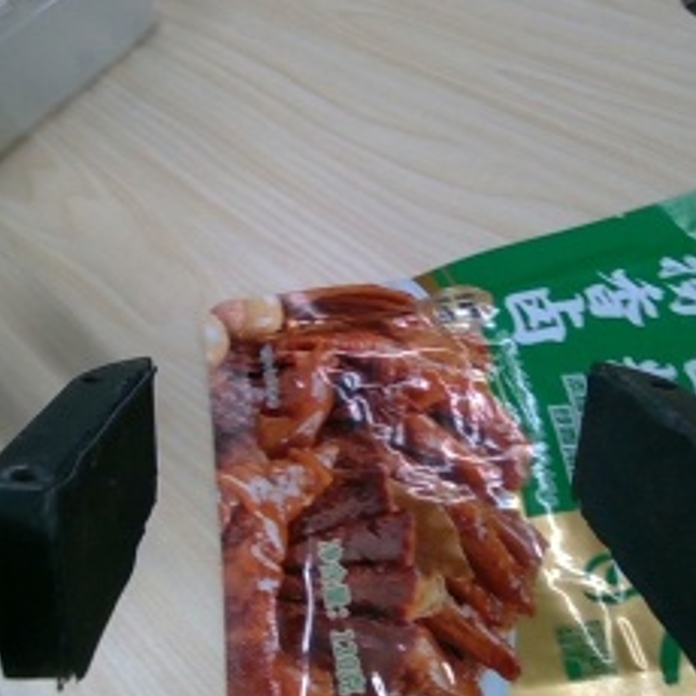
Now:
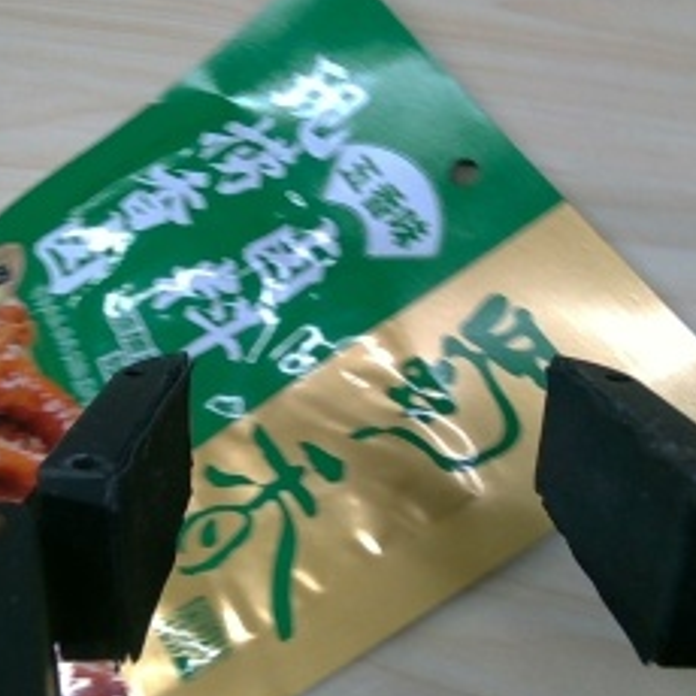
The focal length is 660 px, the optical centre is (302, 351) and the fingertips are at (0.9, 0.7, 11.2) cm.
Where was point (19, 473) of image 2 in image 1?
[469, 470]
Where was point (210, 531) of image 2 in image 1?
[612, 573]
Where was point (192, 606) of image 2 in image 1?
[591, 626]
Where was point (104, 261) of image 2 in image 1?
[563, 330]
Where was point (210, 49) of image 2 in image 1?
[684, 190]
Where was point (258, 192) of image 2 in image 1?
out of view
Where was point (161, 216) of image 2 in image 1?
[618, 311]
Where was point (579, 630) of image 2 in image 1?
out of view
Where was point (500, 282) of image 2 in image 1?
out of view
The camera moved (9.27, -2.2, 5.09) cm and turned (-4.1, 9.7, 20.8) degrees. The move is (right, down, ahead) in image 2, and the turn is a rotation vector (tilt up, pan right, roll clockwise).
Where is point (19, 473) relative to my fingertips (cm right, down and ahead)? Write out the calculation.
In image 1: (469, 470)
Lens distortion: small
With the camera's turn undone = (469, 470) rotated by (4.1, -9.7, -20.8) degrees = (377, 375)
Shift in x = 377 - 19 = 358 px
Pixels from centre = 377 - 302 = 75 px
Depth = (focal length * move right - pixels from centre * move ahead) / shift = (660 * 9.27 - 75 * 5.09) / 358 = (6118.2 - 381.75) / 358 = 5736.45 / 358 = 16.0 cm
Right of the camera = (x - centre x) * depth / focal length = (19 - 302) * 16.0 / 660 = -6.9 cm
Down from the camera = (y - centre y) * depth / focal length = (473 - 351) * 16.0 / 660 = 3.0 cm
From the fingertips = (right, down, depth) - fingertips = (-6.9, 3.0, 16.0) - (0.9, 0.7, 11.2) = (-7.8, 2.3, 4.8) cm
Between the fingers? no
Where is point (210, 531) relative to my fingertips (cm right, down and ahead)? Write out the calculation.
In image 1: (612, 573)
Lens distortion: small
With the camera's turn undone = (612, 573) rotated by (4.1, -9.7, -20.8) degrees = (527, 415)
Shift in x = 527 - 210 = 317 px
Pixels from centre = 527 - 302 = 225 px
Depth = (focal length * move right - pixels from centre * move ahead) / shift = (660 * 9.27 - 225 * 5.09) / 317 = (6118.2 - 1145.25) / 317 = 4972.95 / 317 = 15.7 cm
Right of the camera = (x - centre x) * depth / focal length = (210 - 302) * 15.7 / 660 = -2.2 cm
Down from the camera = (y - centre y) * depth / focal length = (531 - 351) * 15.7 / 660 = 4.3 cm
From the fingertips = (right, down, depth) - fingertips = (-2.2, 4.3, 15.7) - (0.9, 0.7, 11.2) = (-3.1, 3.6, 4.5) cm
Between the fingers? no
